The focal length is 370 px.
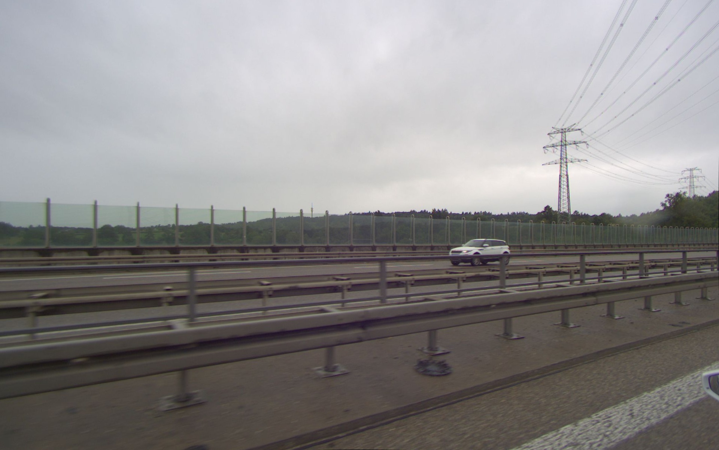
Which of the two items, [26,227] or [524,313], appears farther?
[26,227]

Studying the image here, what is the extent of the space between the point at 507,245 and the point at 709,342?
19.1m

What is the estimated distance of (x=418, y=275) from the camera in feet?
24.8

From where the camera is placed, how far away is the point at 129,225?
21.1m

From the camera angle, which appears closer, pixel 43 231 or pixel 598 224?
pixel 43 231

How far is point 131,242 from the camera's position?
2112cm

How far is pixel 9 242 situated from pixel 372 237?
2136 centimetres

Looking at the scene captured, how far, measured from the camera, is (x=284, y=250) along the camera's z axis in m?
25.5

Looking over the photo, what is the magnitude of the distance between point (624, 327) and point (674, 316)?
1579 mm

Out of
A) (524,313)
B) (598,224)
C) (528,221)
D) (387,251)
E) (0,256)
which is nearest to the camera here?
(524,313)

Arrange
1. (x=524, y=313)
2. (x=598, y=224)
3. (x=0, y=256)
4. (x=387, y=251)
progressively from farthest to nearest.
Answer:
(x=598, y=224)
(x=387, y=251)
(x=0, y=256)
(x=524, y=313)

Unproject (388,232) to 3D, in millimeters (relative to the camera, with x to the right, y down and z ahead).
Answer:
(2209, 359, 30441)

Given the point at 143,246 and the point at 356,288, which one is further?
the point at 143,246

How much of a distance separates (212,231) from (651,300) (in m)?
22.1

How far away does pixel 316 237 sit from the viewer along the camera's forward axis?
88.2 ft

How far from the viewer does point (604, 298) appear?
564 cm

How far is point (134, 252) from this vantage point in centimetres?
2103

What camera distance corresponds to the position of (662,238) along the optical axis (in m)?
55.9

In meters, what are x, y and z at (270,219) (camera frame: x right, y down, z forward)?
(-6.30, -0.57, 25.25)

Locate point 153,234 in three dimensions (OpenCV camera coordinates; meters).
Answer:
(-12.25, 0.39, 21.64)

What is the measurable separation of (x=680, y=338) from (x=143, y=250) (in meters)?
23.4

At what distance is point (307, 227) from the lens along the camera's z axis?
26.6 m

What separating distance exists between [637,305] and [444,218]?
26.5m
